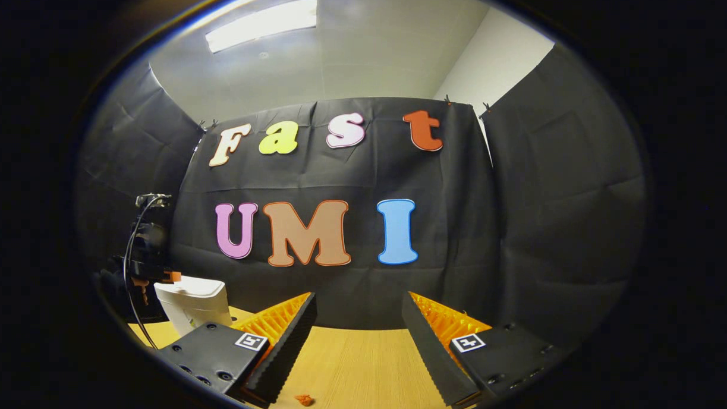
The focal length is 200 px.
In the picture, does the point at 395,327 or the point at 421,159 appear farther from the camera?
the point at 421,159

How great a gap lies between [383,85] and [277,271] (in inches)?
87.76

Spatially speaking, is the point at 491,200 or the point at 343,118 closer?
the point at 491,200

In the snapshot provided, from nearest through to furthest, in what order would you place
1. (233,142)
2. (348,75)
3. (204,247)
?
(204,247) → (233,142) → (348,75)

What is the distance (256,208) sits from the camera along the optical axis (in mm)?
753

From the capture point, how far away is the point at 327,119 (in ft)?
2.950

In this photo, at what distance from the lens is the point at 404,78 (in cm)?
169.1

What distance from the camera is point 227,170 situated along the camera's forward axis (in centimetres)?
84.3

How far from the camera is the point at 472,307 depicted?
595 mm

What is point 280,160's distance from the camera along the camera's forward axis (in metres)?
0.833

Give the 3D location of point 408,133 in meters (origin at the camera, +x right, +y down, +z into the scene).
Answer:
(0.202, -0.369, 0.824)

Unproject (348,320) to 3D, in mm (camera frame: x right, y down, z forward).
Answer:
(-57, 509, 636)

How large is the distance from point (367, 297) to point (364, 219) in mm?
335

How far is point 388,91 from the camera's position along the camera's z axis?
6.289ft

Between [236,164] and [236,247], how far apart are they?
482mm

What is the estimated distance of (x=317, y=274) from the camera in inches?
26.68

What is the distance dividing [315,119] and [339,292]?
3.022 feet

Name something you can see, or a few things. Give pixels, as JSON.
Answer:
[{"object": "garbage bin", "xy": [194, 307]}, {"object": "small orange scrap", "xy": [304, 399]}]
